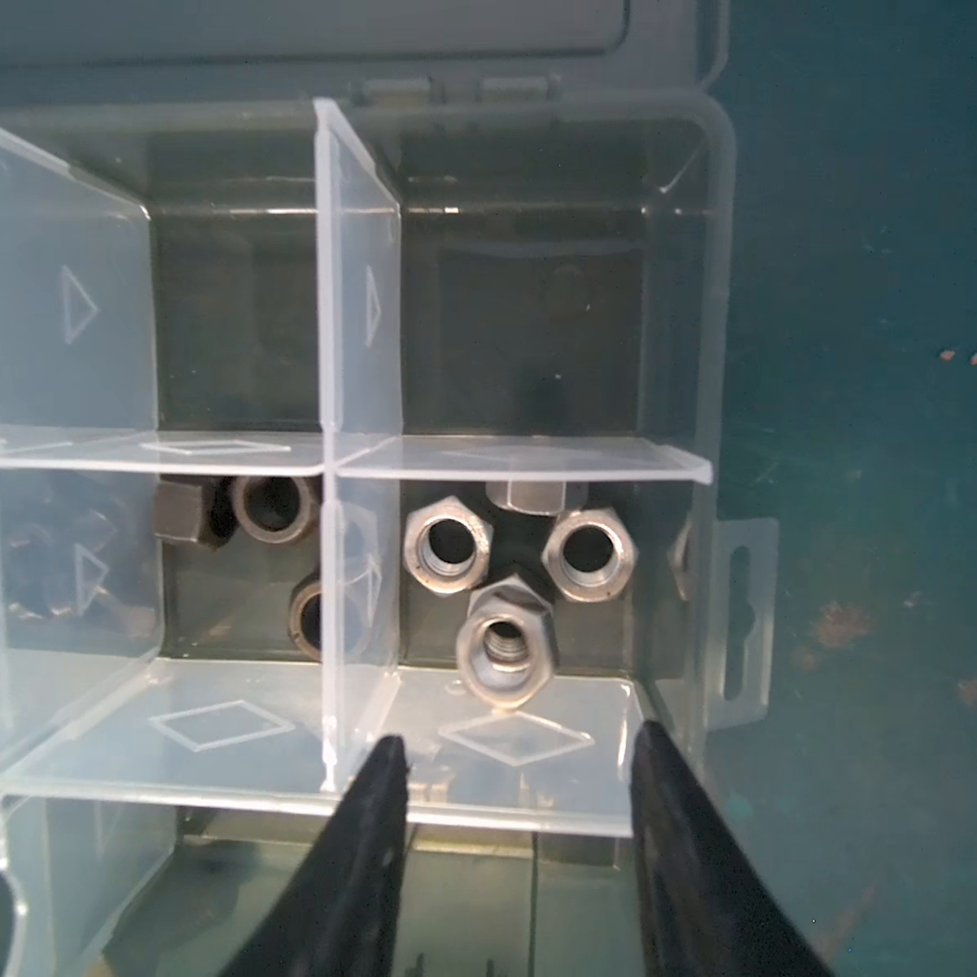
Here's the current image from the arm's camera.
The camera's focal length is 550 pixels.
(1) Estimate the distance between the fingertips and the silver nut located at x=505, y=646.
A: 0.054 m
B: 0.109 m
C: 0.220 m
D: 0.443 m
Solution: A
